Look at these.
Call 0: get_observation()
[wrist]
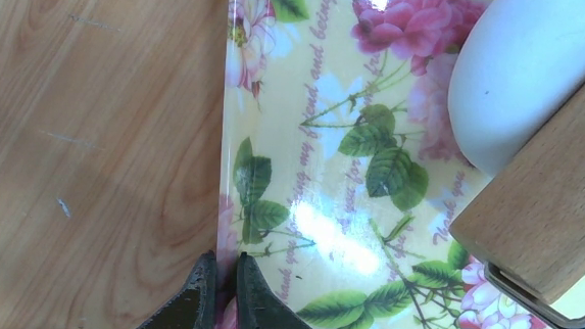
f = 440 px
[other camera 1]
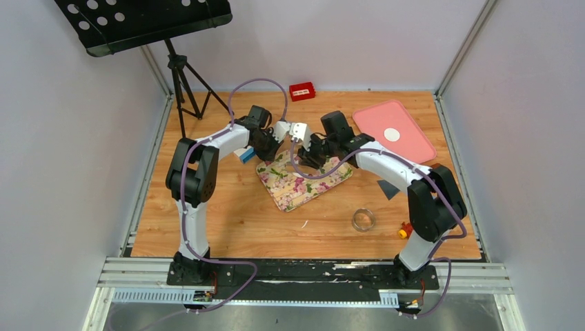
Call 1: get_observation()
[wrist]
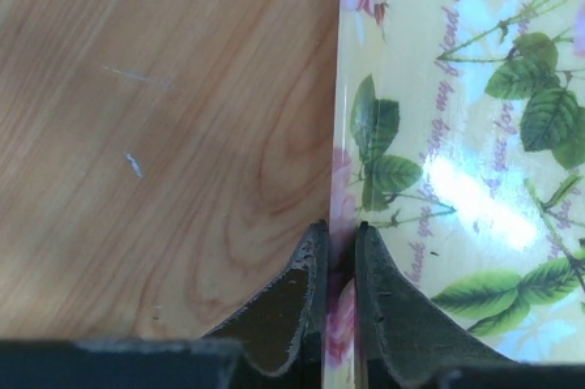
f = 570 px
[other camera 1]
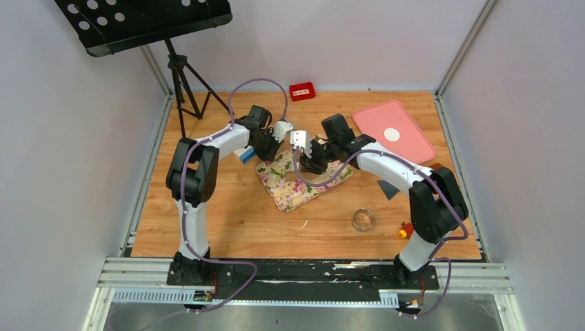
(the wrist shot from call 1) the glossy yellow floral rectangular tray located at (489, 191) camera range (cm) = 15
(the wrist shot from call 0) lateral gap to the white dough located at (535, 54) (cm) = right by 7
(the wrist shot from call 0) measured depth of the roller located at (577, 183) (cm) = 10
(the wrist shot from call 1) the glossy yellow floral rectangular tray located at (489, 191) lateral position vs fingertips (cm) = right by 4
